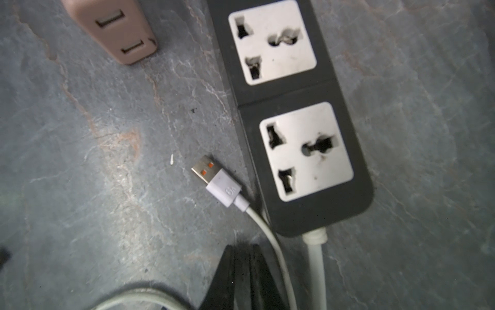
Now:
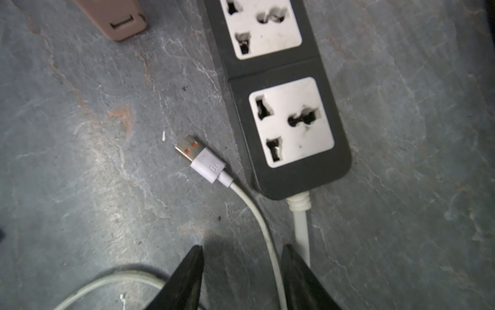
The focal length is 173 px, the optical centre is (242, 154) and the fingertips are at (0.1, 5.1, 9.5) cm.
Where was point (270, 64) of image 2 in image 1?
[282, 89]
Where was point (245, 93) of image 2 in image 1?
[256, 121]
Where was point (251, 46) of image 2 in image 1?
[262, 70]
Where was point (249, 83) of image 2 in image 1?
[260, 110]
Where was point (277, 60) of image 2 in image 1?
[289, 84]
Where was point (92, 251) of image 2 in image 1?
[99, 278]
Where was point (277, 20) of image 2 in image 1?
[289, 41]
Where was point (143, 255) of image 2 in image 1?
[149, 284]
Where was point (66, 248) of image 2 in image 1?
[74, 275]
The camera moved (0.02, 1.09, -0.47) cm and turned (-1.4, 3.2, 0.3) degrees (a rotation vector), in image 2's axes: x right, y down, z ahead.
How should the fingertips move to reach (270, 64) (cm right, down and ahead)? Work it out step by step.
Same point in image 1: (282, 89)
Lens distortion: small, but non-square pixels can throw off triangulation
Depth by eye ≈ 8.3 cm
Right of the camera ≈ 1.3 cm
Down from the camera ≈ -4.0 cm
Offset = (right, down, depth) - fingertips = (1.3, -4.0, 8.3) - (0.1, 5.1, 9.5) = (1.2, -9.1, -1.2) cm
Would the fingertips close on that exact spot? no
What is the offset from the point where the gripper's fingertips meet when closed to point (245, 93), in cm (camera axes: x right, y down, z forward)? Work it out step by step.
Same point in image 1: (256, 121)
Lens distortion: small, but non-square pixels can throw off triangulation
Depth by eye ≈ 8.1 cm
Right of the camera ≈ 0.1 cm
Down from the camera ≈ -2.6 cm
Offset = (right, down, depth) - fingertips = (0.1, -2.6, 8.1) - (0.1, 5.1, 9.5) = (0.0, -7.7, -1.4) cm
Would the fingertips close on that exact spot? no
